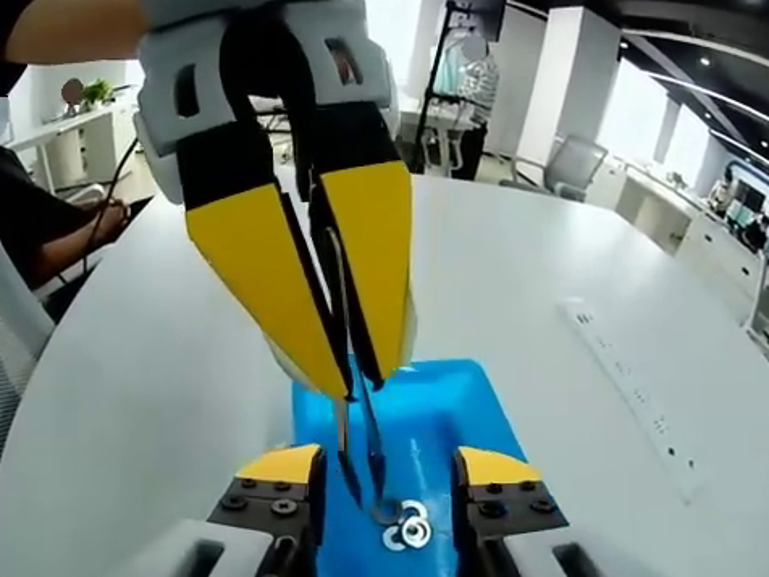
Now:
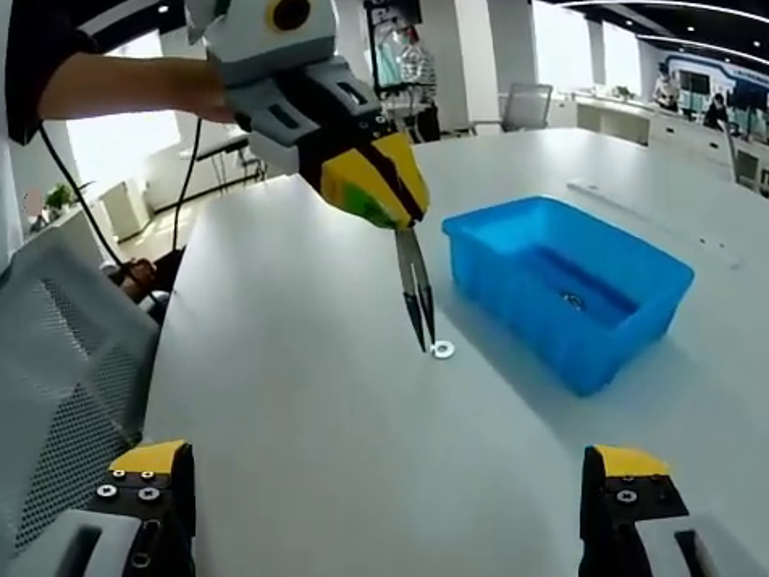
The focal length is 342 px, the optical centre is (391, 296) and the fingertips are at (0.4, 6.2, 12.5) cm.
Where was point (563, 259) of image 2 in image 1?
[462, 447]
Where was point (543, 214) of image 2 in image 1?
[463, 384]
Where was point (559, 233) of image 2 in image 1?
[467, 411]
